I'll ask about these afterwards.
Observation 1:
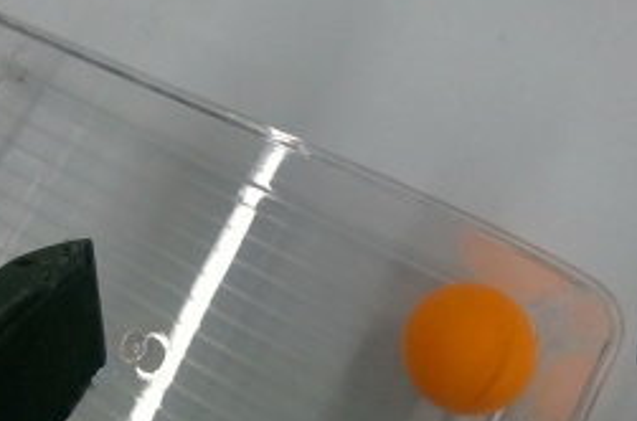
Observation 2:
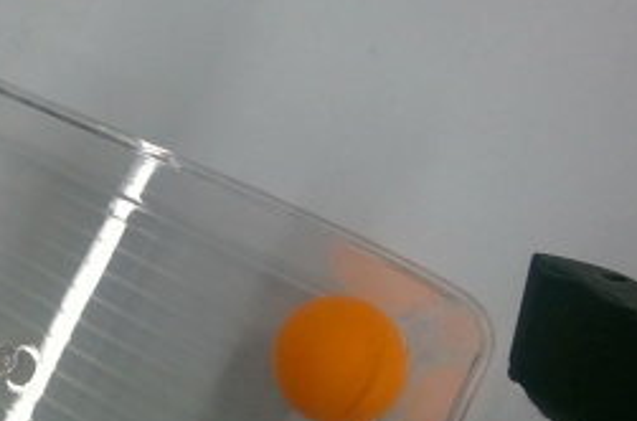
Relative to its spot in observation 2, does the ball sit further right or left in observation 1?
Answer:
right
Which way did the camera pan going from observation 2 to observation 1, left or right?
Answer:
left
